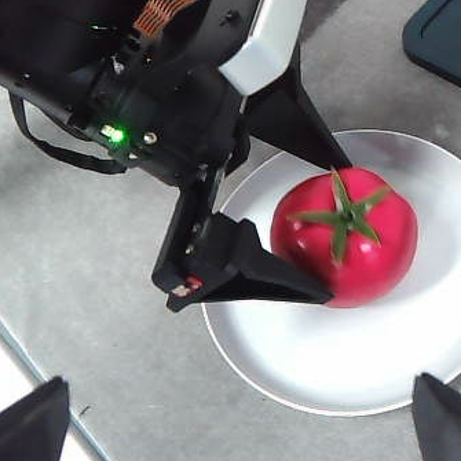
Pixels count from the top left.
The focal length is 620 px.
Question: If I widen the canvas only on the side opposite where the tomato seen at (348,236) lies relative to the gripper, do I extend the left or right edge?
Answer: Left.

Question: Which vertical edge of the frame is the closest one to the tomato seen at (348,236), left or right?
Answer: Right.

